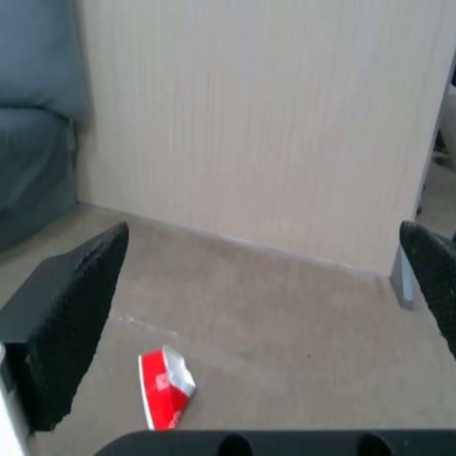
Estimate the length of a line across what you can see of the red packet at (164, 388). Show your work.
Real span ≈ 10.5 cm
Edges: (142, 392), (195, 383)
Span in the image = sqrt((195 - 142)^2 + (392 - 383)^2) = 54 px
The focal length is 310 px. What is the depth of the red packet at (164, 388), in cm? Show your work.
Distance from the camera = focal length * real span / span in the image = 310 * 10.5 / 54 = 60.3 cm
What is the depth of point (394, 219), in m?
0.994
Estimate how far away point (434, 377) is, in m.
0.744
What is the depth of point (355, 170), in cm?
97.1
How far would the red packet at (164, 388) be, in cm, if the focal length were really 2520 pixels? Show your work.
Distance from the camera = focal length * real span / span in the image = 2520 * 10.5 / 54 = 490.0 cm
